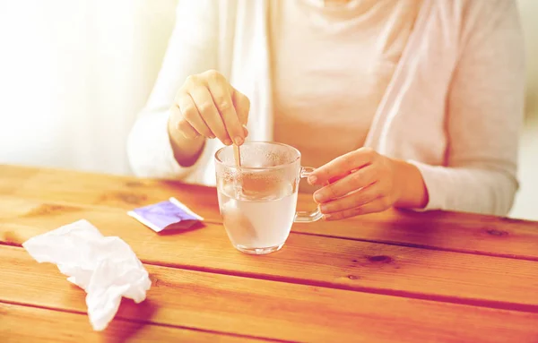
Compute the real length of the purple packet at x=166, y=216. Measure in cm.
8.7
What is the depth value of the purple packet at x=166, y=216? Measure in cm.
87.5
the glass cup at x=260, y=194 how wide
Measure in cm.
10.5
